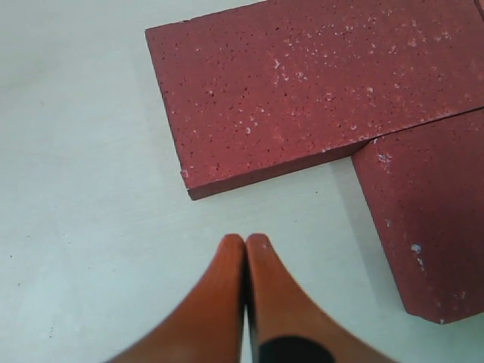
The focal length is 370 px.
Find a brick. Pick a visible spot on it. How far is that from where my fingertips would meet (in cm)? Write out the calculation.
Where the fingertips would meet: pixel (246, 263), depth ≈ 12.0 cm
Brick: pixel (420, 174), depth ≈ 24.0 cm
Ahead = object depth − fingertip depth = 24.0 − 12.0 = 12.0 cm
Right of the fingertips ≈ 11.3 cm
Down from the fingertips ≈ -2.6 cm
Total distance = √(ahead² + right² + down²) = √(12.0² + 11.3² + (-2.6)²) = 16.7 cm
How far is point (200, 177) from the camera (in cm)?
23.8
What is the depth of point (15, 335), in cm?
26.0
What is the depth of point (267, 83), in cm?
25.3
